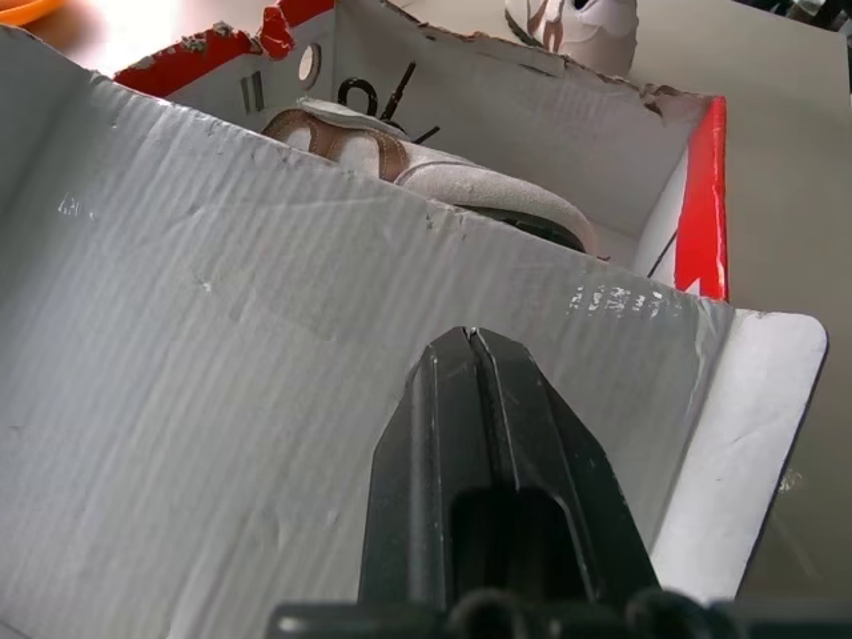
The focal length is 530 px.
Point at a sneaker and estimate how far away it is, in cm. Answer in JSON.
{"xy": [362, 143], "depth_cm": 15.8}
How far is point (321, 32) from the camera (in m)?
0.230
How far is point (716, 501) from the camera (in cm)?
9.3
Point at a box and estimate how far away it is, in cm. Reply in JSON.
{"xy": [222, 300], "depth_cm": 11.6}
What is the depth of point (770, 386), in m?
0.097
